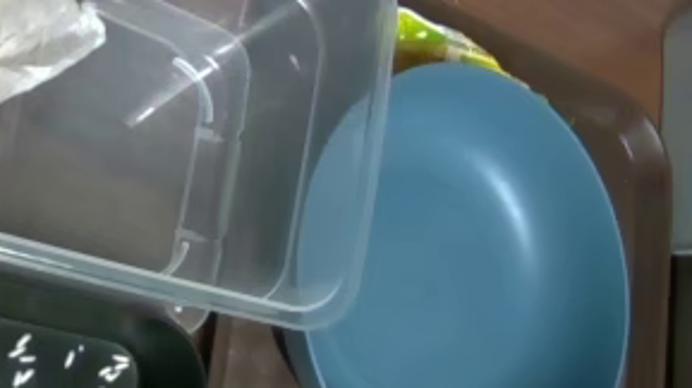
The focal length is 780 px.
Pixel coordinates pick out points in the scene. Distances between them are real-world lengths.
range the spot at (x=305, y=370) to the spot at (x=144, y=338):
7 cm
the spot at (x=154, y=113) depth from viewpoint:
33 cm
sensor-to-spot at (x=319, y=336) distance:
36 cm
